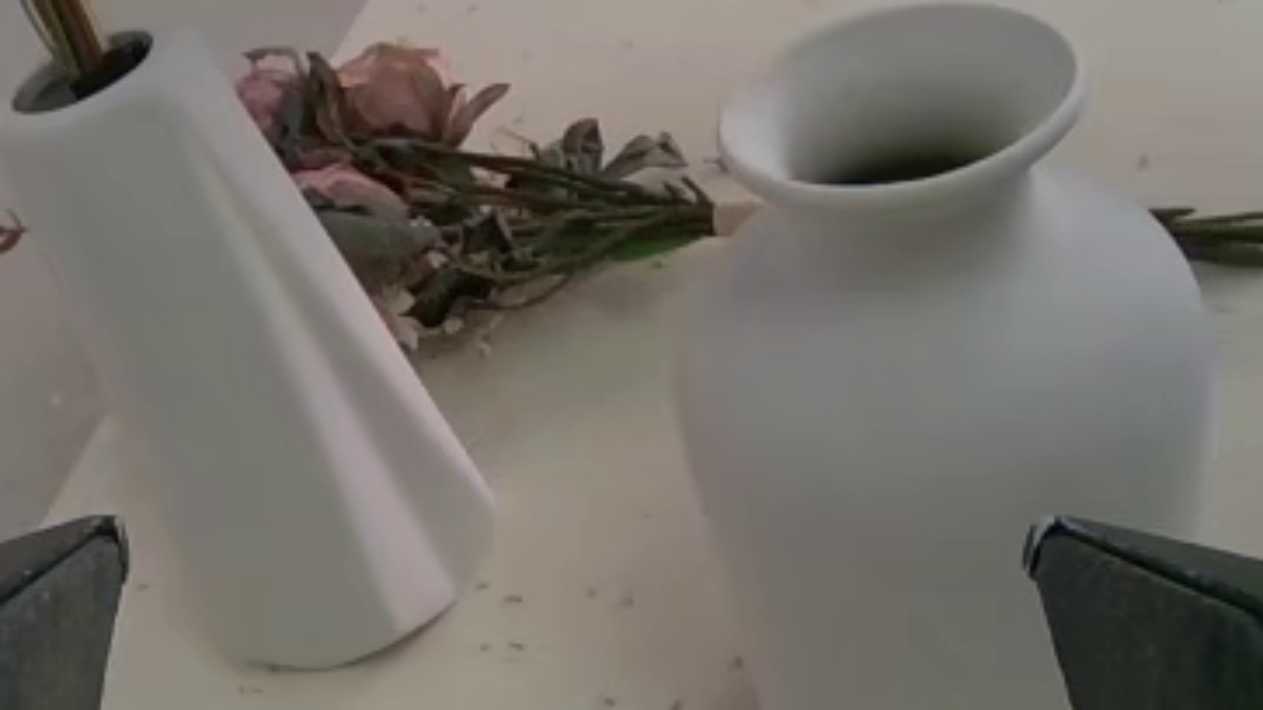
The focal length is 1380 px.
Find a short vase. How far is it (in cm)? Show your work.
Location: (937, 429)
Opposite edges: (675, 402), (1199, 477)
Apparent span = sqrt((1199 - 675)**2 + (477 - 402)**2) = 529 px
True span ~ 7.1 cm
Depth = focal length * true span / apparent span = 1380 * 7.1 / 529 = 18.5 cm
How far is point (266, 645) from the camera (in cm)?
29.4
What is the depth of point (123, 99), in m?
0.233
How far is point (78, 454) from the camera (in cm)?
39.7
